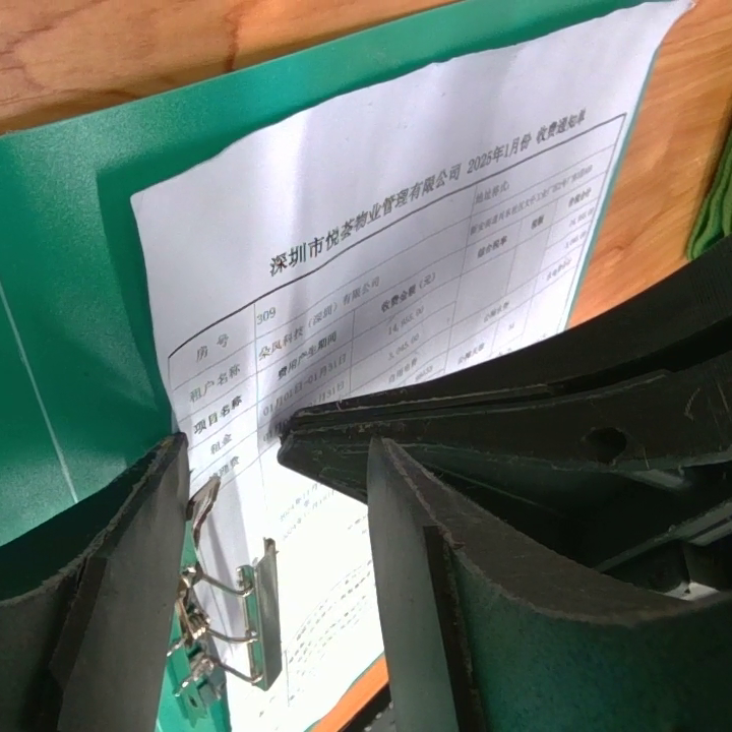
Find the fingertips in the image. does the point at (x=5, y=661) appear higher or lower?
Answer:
lower
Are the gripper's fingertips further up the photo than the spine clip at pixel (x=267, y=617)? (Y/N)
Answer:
Y
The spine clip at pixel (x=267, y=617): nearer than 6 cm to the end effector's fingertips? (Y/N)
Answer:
N
